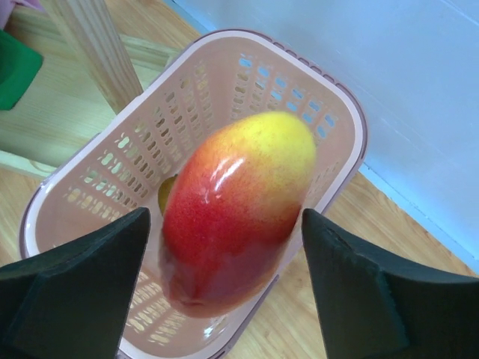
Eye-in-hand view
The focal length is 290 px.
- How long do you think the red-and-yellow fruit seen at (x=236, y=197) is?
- Around 0.115 m.
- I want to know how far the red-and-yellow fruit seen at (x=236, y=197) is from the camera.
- Around 0.130 m.
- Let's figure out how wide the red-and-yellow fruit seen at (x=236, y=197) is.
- Around 0.065 m.
